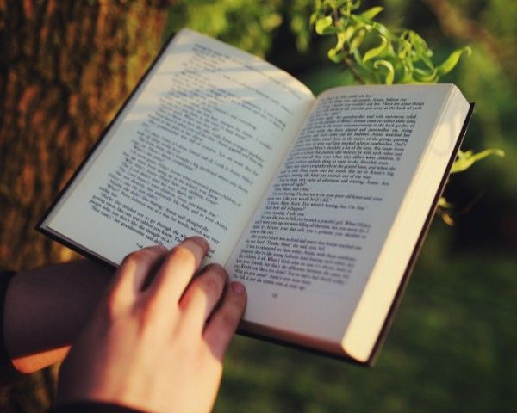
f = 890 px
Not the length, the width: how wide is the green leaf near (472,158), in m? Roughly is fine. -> 0.01 m
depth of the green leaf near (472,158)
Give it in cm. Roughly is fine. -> 80 cm
